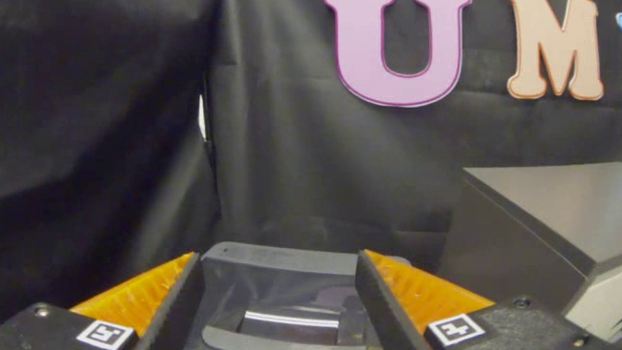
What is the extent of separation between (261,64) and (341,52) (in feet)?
0.302

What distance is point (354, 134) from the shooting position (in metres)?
0.348

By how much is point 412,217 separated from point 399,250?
52 millimetres

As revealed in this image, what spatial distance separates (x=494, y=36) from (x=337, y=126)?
0.221 meters

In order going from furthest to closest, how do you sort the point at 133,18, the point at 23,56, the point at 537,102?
the point at 537,102, the point at 133,18, the point at 23,56

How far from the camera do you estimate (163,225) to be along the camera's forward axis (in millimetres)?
331

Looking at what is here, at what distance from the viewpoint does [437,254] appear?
0.374 meters

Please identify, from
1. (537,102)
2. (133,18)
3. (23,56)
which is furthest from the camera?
(537,102)

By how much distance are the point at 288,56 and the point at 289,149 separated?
0.123 m

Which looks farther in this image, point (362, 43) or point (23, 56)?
point (362, 43)

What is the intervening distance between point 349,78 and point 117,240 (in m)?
0.348

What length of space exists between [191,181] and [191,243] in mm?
90

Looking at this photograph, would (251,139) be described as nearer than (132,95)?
No

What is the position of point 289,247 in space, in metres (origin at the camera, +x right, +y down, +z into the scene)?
(-0.025, 0.105, 0.384)

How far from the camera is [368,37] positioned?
305mm

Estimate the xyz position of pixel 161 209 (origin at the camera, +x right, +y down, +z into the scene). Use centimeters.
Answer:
(-17.0, 5.1, 33.2)

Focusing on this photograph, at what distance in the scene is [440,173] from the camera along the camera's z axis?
34.8cm

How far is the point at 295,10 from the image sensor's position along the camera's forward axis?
31.0 centimetres

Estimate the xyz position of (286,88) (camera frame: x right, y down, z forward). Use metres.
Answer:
(-0.027, -0.112, 0.340)

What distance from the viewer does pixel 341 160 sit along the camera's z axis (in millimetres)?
357

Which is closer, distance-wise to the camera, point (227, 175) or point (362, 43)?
point (362, 43)

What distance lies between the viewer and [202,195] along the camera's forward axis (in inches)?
14.12

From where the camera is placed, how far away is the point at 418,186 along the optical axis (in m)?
0.356
